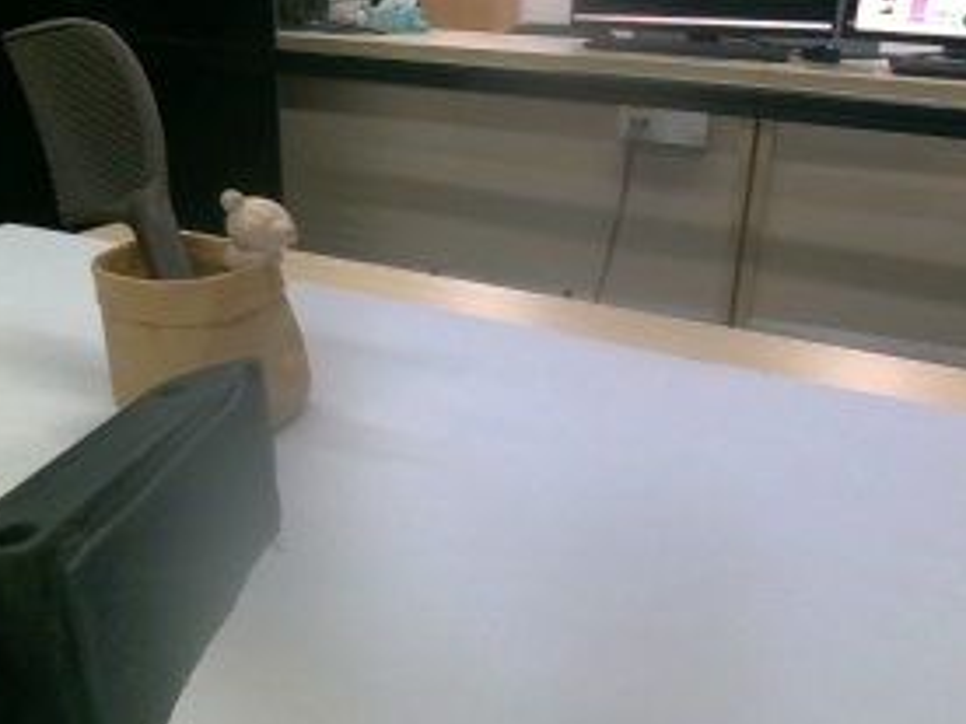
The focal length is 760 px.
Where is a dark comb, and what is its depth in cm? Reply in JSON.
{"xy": [96, 120], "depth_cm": 35.1}
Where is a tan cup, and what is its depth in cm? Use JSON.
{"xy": [204, 327], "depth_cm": 31.0}
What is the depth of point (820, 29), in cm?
167.2
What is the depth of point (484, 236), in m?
1.729
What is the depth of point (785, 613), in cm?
25.5
